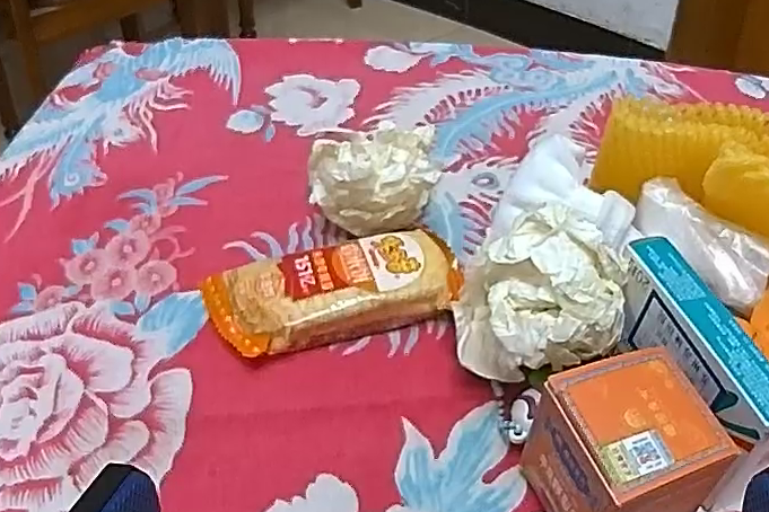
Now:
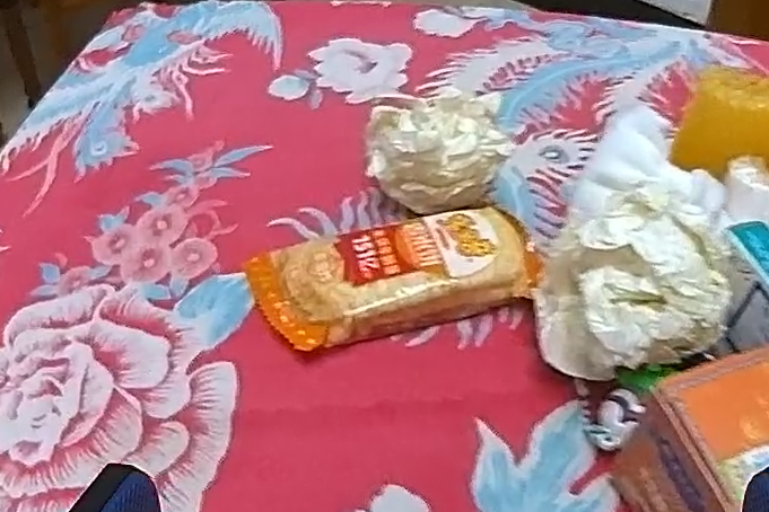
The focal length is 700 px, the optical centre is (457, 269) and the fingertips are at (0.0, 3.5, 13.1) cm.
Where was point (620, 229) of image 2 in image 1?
[522, 245]
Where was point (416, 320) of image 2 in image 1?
[350, 331]
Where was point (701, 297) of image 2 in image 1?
[594, 304]
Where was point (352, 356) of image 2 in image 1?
[294, 363]
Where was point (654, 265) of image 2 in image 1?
[549, 276]
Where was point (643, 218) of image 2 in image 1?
[542, 234]
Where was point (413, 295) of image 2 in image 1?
[345, 308]
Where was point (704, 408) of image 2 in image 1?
[588, 401]
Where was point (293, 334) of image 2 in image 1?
[240, 343]
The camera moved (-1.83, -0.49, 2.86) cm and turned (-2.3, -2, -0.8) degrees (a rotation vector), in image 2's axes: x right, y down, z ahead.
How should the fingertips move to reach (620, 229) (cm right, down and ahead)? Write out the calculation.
Match in image 1: (522, 245)
Lens distortion: small
Corrected for the turn = (522, 245) rotated by (2.3, 2, 0.8) degrees = (547, 218)
Shift in x = 547 − 620 = -73 px
Pixels from centre = 547 − 457 = 90 px
Depth = (focal length × move right − pixels from centre × move ahead) ÷ shift = (700 × (-1.83) − 90 × 2.86) ÷ (-73) = (-1281 − 257.4) ÷ (-73) = -1538.4 ÷ (-73) = 21.1 cm
Right of the camera = (x − centre x) × depth ÷ focal length = (620 − 457) × 21.1 ÷ 700 = 4.9 cm
Down from the camera = (y − centre y) × depth ÷ focal length = (229 − 269) × 21.1 ÷ 700 = -1.2 cm
From the fingertips = (right, down, depth) − fingertips = (4.9, -1.2, 21.1) − (0.0, 3.5, 13.1) = (4.9, -4.7, 8.0) cm
Between the fingers? no
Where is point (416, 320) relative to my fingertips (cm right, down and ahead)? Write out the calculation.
Match in image 1: (350, 331)
Lens distortion: small
Corrected for the turn = (350, 331) rotated by (2.3, 2, 0.8) degrees = (374, 301)
Shift in x = 374 − 416 = -42 px
Pixels from centre = 374 − 457 = -83 px
Depth = (focal length × move right − pixels from centre × move ahead) ÷ shift = (700 × (-1.83) − (-83) × 2.86) ÷ (-42) = (-1281 − (-237.38)) ÷ (-42) = -1043.62 ÷ (-42) = 24.8 cm
Right of the camera = (x − centre x) × depth ÷ focal length = (416 − 457) × 24.8 ÷ 700 = -1.5 cm
Down from the camera = (y − centre y) × depth ÷ focal length = (320 − 269) × 24.8 ÷ 700 = 1.8 cm
From the fingertips = (right, down, depth) − fingertips = (-1.5, 1.8, 24.8) − (0.0, 3.5, 13.1) = (-1.5, -1.7, 11.7) cm
Between the fingers? no
